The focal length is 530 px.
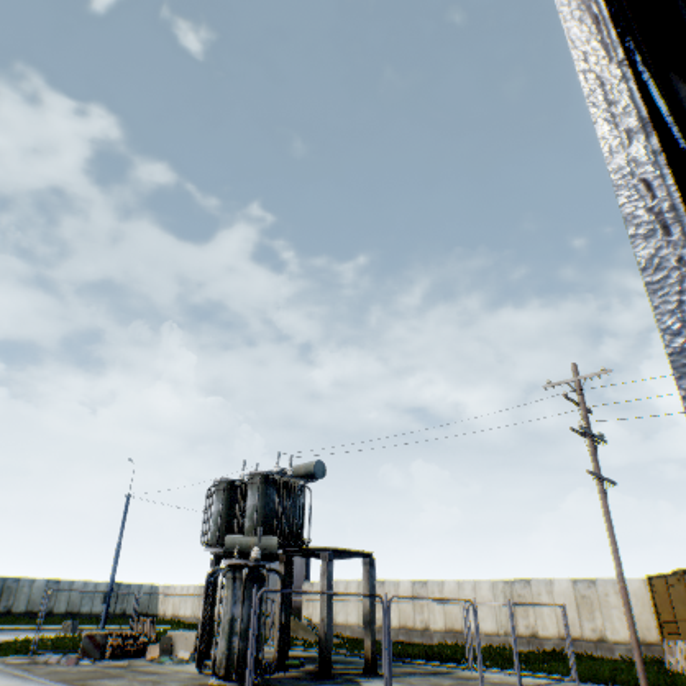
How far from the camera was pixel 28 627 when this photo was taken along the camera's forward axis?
37368 mm

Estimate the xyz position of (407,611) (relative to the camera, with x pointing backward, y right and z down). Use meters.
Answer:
(-37.01, 4.26, 18.00)

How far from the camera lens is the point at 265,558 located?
57.9 ft

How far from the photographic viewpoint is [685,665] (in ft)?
68.7

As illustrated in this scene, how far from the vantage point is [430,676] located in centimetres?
1784

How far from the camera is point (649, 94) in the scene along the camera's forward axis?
3.36 metres

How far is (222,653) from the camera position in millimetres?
14179

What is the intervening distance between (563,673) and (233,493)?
1404 cm

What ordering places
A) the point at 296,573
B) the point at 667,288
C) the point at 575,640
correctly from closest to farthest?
the point at 667,288 → the point at 575,640 → the point at 296,573

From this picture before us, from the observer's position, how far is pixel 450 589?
35.4 metres

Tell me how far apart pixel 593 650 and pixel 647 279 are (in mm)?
33448

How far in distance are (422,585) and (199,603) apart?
87.5ft

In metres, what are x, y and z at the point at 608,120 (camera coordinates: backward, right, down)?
(-2.50, 1.26, -1.07)

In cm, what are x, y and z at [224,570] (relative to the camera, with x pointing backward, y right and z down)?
(-1548, -348, 649)

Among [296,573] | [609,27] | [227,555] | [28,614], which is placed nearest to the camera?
[609,27]

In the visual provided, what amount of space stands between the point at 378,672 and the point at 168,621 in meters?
41.6

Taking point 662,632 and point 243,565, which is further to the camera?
point 662,632

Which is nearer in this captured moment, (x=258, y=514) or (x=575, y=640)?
(x=258, y=514)

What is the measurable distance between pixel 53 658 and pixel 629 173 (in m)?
23.5

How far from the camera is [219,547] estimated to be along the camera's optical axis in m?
22.1

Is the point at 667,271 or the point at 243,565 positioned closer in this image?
the point at 667,271

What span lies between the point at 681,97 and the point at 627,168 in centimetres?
909

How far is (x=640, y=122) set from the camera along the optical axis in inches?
93.6
